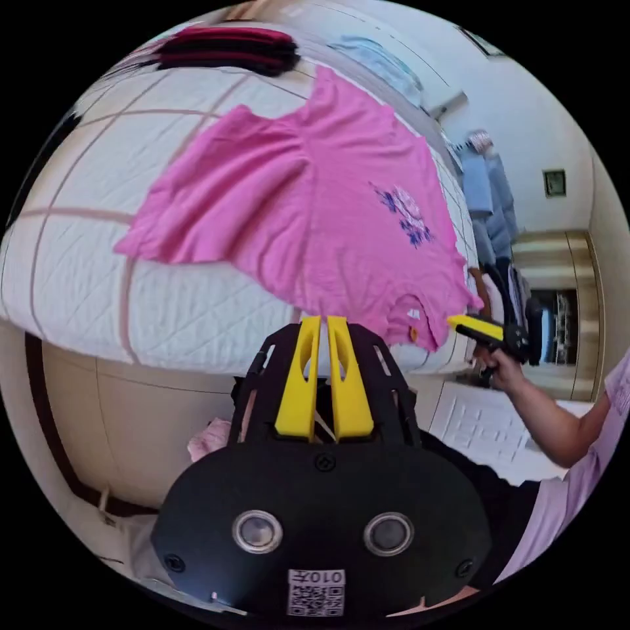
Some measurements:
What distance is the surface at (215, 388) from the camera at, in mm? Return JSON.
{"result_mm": 809}

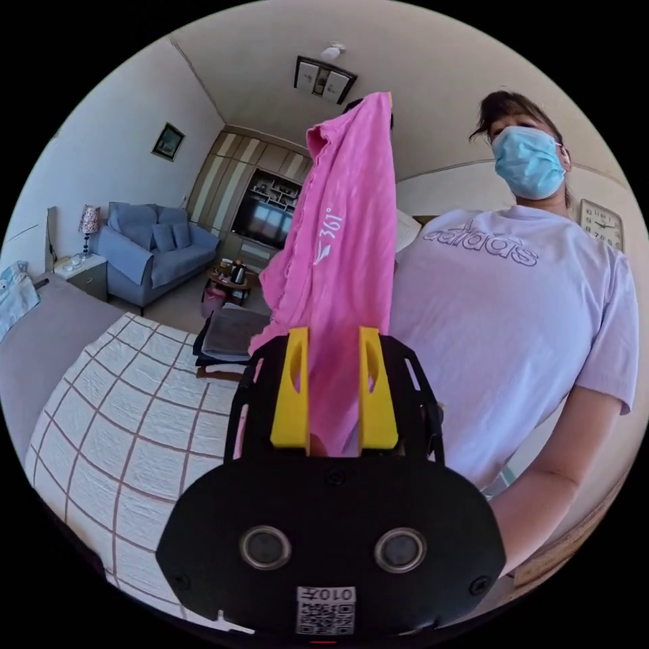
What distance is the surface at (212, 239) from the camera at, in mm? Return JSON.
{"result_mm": 3271}

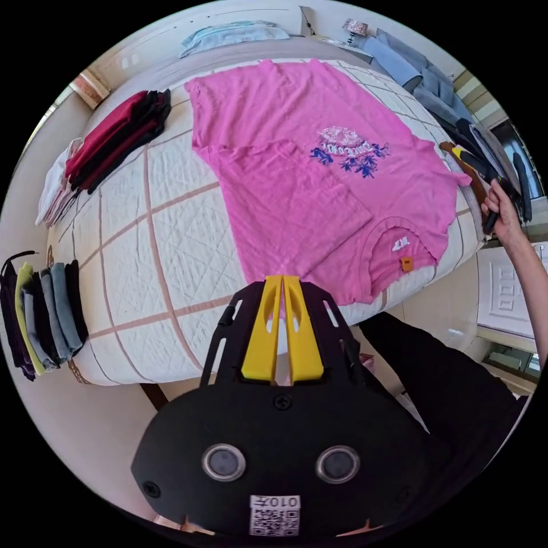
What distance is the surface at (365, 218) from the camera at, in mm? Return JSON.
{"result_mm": 289}

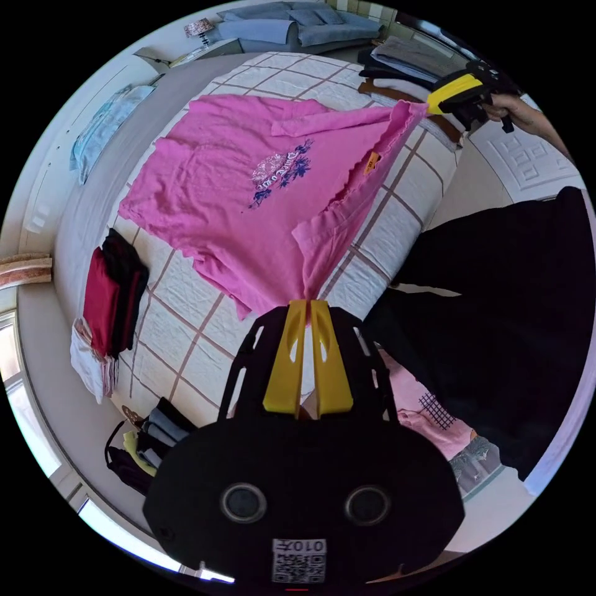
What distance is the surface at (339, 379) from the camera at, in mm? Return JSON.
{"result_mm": 71}

